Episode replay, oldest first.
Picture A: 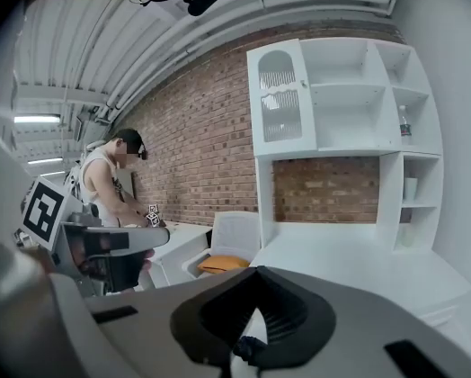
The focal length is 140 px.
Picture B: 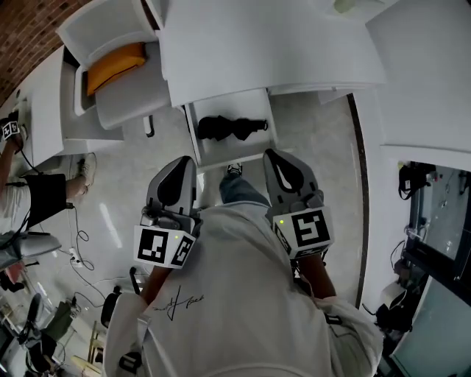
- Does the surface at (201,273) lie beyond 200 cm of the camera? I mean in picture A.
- no
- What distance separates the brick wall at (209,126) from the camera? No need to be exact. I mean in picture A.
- I'd say 117 cm.
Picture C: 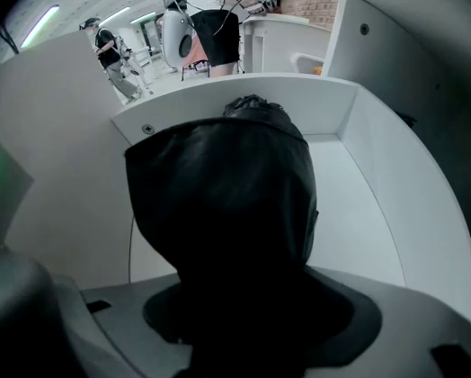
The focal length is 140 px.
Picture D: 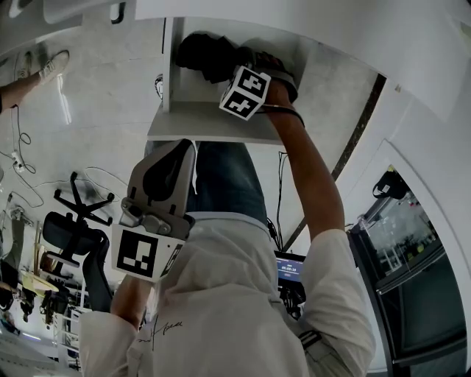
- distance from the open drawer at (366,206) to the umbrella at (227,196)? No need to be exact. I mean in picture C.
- Roughly 15 cm in a straight line.
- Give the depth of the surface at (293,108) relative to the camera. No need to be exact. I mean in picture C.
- Depth: 13 cm.
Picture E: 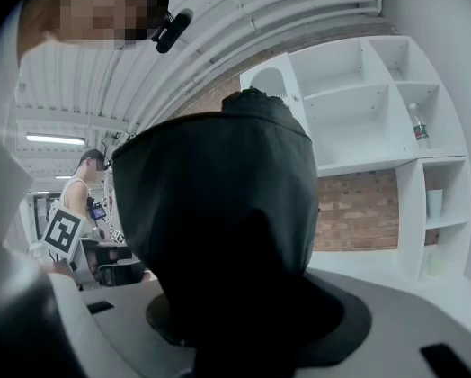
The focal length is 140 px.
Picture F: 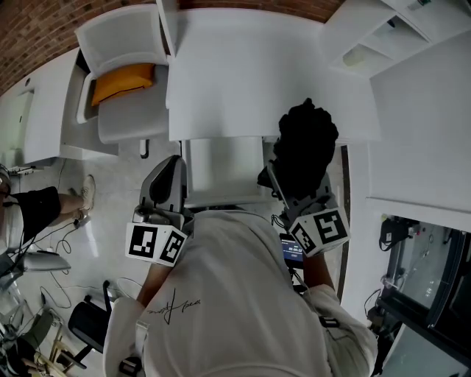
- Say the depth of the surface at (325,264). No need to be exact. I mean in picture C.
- I'd estimate 9 cm.
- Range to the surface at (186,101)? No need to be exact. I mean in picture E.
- 164 cm.
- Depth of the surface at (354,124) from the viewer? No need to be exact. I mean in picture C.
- Roughly 13 cm from the viewpoint.
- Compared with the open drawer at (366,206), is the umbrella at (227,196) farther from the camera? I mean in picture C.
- no
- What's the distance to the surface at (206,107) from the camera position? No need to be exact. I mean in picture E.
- I'd estimate 137 cm.
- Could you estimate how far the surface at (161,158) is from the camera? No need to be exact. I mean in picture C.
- 8 cm from the camera.
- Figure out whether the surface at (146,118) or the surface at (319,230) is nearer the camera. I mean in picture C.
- That's the surface at (319,230).
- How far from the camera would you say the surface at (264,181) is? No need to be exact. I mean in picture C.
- Estimated at 8 cm.
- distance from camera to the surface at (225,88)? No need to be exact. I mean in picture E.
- About 122 cm.
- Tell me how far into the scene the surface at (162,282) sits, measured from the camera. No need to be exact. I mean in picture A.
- It's roughly 86 cm from the lens.
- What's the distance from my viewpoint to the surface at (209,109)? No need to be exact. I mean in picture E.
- Roughly 133 cm from the viewpoint.
